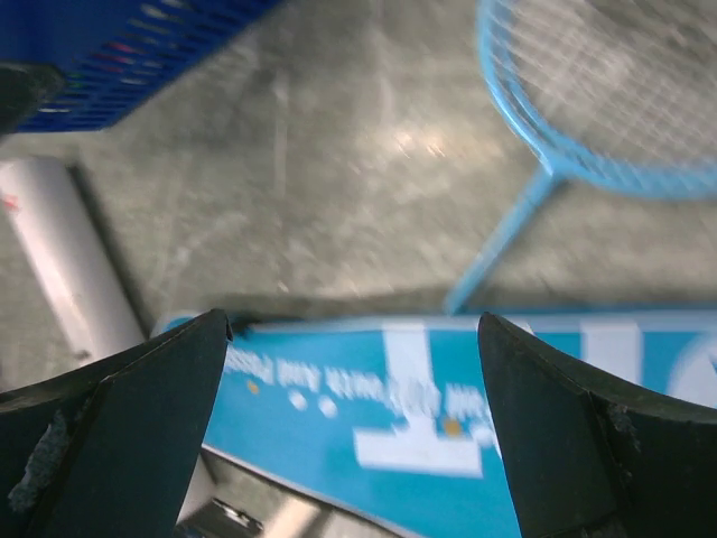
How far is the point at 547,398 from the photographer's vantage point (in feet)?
0.303

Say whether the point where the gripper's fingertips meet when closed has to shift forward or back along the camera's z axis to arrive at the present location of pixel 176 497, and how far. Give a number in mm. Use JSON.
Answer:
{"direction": "back", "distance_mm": 38}

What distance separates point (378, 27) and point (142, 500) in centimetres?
30.6

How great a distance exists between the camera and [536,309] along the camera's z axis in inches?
11.33

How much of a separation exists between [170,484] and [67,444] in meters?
0.044

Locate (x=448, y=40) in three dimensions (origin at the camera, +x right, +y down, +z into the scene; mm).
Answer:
(53, -147, 283)

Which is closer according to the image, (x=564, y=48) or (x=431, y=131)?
(x=564, y=48)

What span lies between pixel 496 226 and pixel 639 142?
0.092 metres

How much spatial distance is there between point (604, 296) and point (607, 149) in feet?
0.288

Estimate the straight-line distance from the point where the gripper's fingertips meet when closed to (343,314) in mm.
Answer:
209

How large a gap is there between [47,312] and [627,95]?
660 mm

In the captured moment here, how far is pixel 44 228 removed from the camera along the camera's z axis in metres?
0.430

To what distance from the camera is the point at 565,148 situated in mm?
249

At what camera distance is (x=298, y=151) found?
0.349m

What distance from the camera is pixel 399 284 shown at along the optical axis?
329 mm

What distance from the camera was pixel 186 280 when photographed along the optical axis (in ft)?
1.422

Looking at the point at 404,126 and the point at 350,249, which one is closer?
the point at 404,126

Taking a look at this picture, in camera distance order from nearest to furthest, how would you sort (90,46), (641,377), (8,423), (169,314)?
(8,423)
(641,377)
(90,46)
(169,314)

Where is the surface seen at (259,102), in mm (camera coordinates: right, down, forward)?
(-88, -134, 358)

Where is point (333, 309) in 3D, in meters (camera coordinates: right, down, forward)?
(-0.028, 0.035, 0.360)

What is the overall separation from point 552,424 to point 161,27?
13.22 inches

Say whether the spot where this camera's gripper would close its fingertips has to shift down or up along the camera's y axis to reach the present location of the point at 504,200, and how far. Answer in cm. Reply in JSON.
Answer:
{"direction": "up", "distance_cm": 6.2}

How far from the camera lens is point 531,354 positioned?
0.337 ft

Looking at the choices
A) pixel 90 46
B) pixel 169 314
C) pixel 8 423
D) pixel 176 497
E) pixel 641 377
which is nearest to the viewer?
pixel 8 423

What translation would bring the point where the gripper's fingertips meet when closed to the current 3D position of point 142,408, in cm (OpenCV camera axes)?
(-4.3, 1.2, -5.5)

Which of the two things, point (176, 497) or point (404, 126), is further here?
point (404, 126)

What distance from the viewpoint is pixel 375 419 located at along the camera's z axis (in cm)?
29.6
